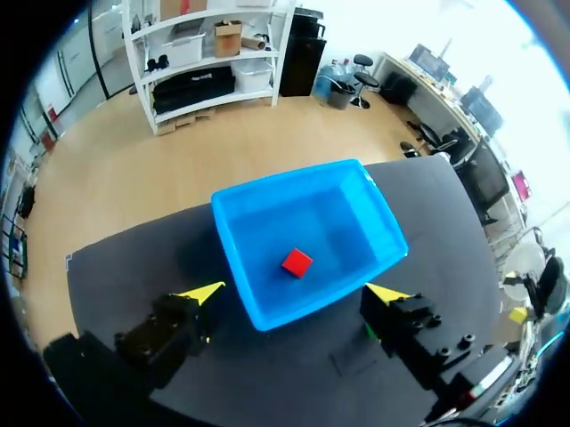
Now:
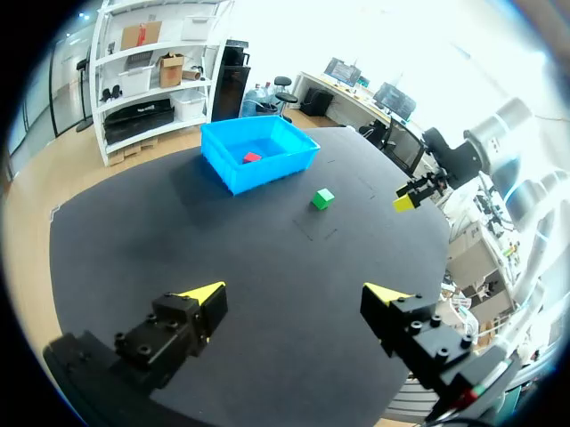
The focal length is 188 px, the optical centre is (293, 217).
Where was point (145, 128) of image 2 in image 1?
[200, 98]
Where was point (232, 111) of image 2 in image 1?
[304, 86]
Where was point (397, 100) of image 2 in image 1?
[485, 111]
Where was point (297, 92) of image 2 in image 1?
[378, 75]
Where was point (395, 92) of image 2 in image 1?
[484, 101]
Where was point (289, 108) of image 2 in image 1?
[368, 90]
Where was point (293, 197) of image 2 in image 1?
[341, 322]
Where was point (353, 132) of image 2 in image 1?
[445, 164]
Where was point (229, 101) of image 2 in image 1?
[300, 75]
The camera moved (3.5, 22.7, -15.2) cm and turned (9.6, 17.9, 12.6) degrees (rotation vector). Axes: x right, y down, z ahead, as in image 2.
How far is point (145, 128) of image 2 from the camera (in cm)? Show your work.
Match in image 1: (200, 98)
Lens distortion: too large to triangulate
Depth: about 113.3 cm
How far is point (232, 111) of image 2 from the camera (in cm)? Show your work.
Match in image 1: (304, 86)
Lens distortion: too large to triangulate
Depth: about 182.1 cm
